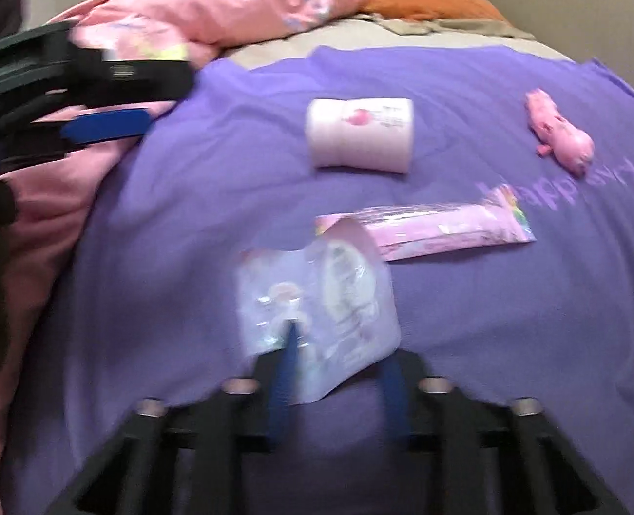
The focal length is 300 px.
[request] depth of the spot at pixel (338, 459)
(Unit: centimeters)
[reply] 9.1 cm or so.
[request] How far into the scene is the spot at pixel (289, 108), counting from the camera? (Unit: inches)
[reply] Looks like 10.0 in.
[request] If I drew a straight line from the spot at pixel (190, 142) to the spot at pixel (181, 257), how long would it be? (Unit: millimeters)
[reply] approx 139 mm
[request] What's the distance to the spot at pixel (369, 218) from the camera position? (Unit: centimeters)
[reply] 15.1 cm.
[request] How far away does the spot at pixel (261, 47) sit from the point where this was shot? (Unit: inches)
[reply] 18.9 in.
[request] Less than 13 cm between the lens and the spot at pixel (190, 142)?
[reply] no
